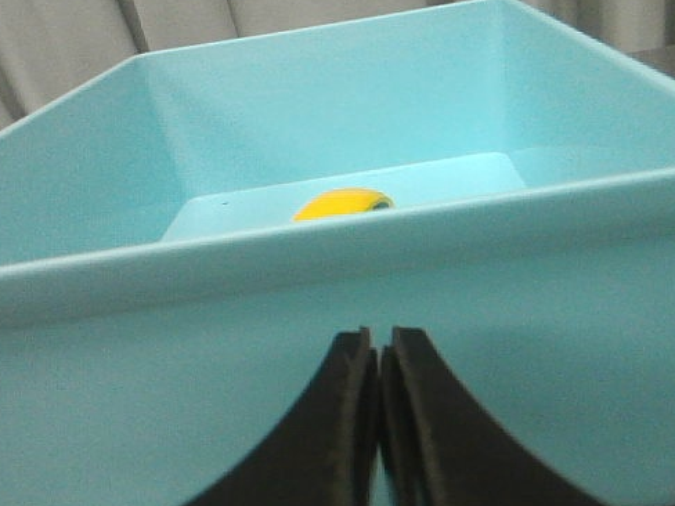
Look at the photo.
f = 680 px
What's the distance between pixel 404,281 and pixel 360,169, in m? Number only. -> 0.313
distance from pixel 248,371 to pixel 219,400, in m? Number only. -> 0.011
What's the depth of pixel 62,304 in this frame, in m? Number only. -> 0.150
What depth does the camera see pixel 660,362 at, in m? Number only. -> 0.152
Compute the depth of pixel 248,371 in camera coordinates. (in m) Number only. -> 0.159
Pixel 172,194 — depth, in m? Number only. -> 0.428
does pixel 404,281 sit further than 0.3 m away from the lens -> No
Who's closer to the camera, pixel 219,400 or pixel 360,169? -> pixel 219,400
